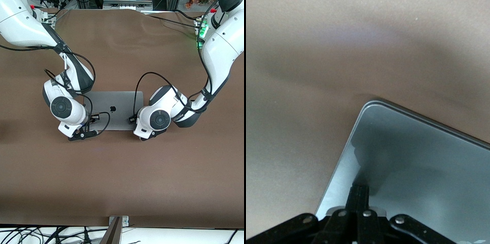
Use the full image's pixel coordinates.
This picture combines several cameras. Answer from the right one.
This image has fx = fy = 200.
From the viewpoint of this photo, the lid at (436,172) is 0.157 m away.
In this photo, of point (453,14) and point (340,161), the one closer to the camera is point (453,14).
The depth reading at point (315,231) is 0.106 m.
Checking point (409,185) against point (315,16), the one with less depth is point (315,16).
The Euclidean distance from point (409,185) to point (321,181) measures 0.077 m.
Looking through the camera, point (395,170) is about 0.158 m away.
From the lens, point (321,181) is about 0.174 m away.
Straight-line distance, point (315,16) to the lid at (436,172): 0.139 m.
